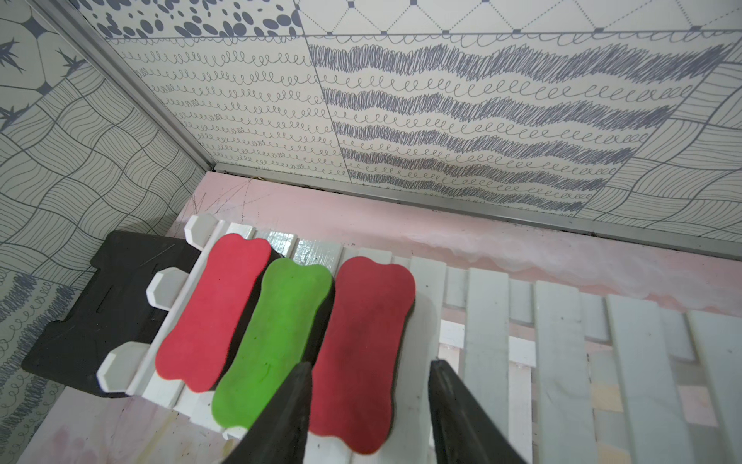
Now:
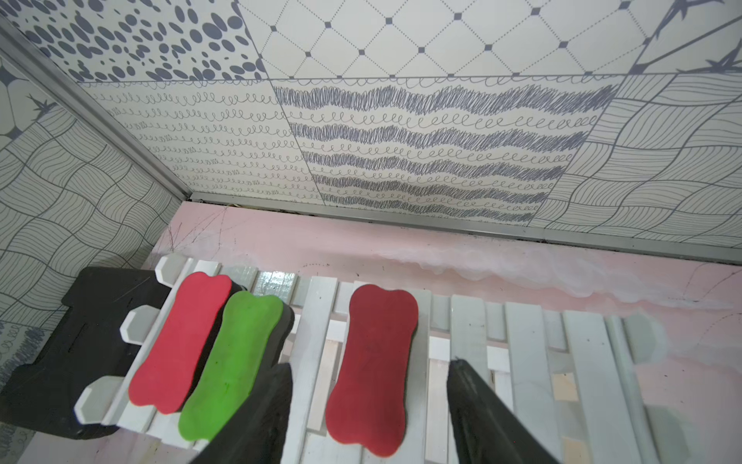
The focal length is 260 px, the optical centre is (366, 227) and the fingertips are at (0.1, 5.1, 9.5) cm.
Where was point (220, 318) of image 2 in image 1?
[259, 287]
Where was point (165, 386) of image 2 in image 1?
[196, 359]
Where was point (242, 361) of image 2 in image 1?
[285, 339]
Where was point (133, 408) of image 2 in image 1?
[159, 380]
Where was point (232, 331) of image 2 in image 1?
[273, 303]
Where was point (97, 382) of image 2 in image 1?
[121, 348]
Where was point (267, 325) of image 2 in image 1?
[314, 299]
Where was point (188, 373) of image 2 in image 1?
[222, 347]
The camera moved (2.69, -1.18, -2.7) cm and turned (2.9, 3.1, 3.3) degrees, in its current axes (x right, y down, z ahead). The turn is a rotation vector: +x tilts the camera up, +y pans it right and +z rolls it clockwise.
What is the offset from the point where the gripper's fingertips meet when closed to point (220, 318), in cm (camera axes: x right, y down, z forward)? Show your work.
In image 1: (259, 287)
Lens distortion: small
With the camera's turn undone = (259, 287) rotated by (-2.9, -3.1, -3.3) degrees = (245, 309)
Shift in x = 245 - 220 = 25 px
Pixels from centre = 245 - 366 = -121 px
Depth = (focal length * move right - pixels from centre * move ahead) / shift = (260 * 2.69 - (-121) * (-2.7)) / 25 = (699.4 - 326.7) / 25 = 372.7 / 25 = 14.9 cm
Right of the camera: about -8.4 cm
Down from the camera: about 4.9 cm
From the fingertips = (right, down, depth) - fingertips = (-8.4, 4.9, 14.9) - (0.1, 5.1, 9.5) = (-8.5, -0.2, 5.4) cm
Is that point where the fingertips would close? no
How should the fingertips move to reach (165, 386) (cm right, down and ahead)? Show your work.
In image 1: (196, 359)
Lens distortion: small
With the camera's turn undone = (196, 359) rotated by (-2.9, -3.1, -3.3) degrees = (179, 392)
Shift in x = 179 - 165 = 14 px
Pixels from centre = 179 - 366 = -187 px
Depth = (focal length * move right - pixels from centre * move ahead) / shift = (260 * 2.69 - (-187) * (-2.7)) / 14 = (699.4 - 504.9) / 14 = 194.5 / 14 = 13.9 cm
Right of the camera: about -10.8 cm
Down from the camera: about 8.0 cm
From the fingertips = (right, down, depth) - fingertips = (-10.8, 8.0, 13.9) - (0.1, 5.1, 9.5) = (-10.9, 2.9, 4.4) cm
Is that point where the fingertips would close? no
